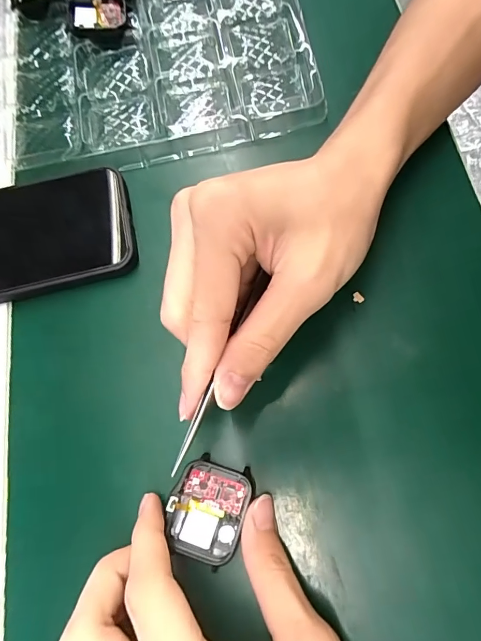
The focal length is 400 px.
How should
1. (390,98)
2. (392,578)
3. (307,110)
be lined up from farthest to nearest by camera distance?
(307,110) → (390,98) → (392,578)

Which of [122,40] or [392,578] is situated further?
[122,40]

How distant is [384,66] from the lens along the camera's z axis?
238 mm

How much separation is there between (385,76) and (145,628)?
0.952 ft

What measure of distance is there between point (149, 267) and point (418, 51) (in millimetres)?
202

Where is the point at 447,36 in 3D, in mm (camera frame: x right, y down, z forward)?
(121, -163, 233)

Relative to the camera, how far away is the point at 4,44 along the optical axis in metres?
0.349

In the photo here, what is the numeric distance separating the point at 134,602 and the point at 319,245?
0.529 ft

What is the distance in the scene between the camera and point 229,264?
0.170 meters

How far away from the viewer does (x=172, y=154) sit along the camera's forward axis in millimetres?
284

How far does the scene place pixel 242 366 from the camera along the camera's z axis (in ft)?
0.584

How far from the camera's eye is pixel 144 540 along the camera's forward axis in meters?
0.172

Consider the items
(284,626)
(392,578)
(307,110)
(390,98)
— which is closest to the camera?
(284,626)

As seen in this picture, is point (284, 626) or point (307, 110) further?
point (307, 110)

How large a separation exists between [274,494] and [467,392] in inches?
4.67

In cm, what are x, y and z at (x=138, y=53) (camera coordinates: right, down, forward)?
(-7.4, -19.9, 32.3)

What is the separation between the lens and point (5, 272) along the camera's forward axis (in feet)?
0.837

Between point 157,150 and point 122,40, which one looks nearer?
point 157,150

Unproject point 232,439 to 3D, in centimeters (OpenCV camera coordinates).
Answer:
(-0.3, 6.6, 21.6)

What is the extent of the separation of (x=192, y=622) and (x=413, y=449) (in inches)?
5.17

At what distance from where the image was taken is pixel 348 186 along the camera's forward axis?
0.189 meters

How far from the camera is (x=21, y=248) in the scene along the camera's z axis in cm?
26.2

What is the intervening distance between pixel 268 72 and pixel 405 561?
32.6cm
